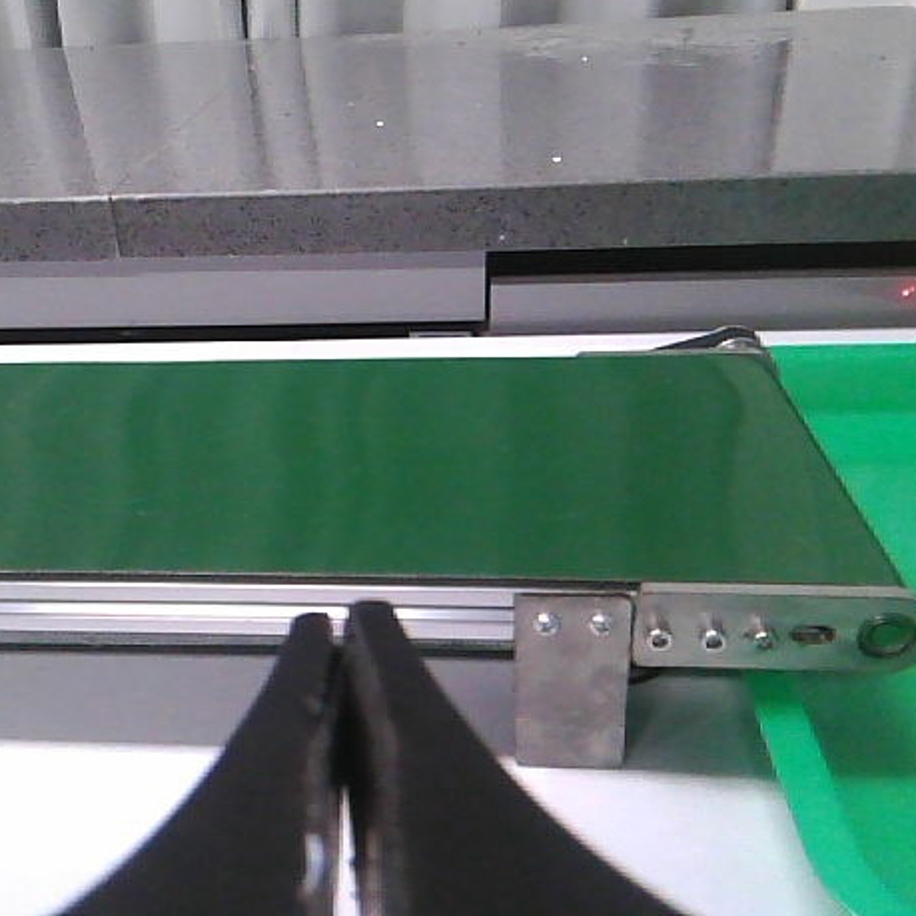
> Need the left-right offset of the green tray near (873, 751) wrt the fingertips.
right 16.5 centimeters
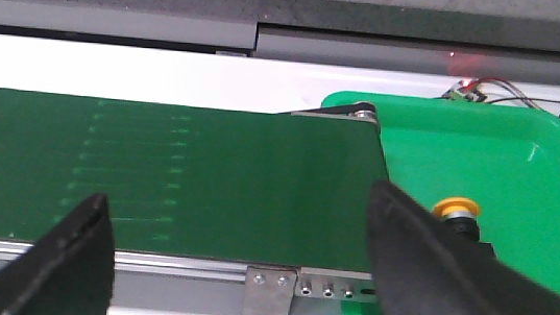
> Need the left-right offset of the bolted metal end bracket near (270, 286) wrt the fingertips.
right 2.1 centimeters
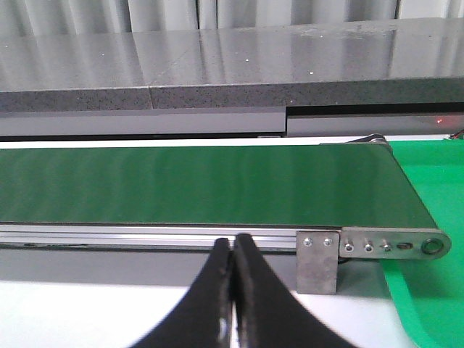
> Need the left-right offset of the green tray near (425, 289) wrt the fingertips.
right 16.4 centimeters
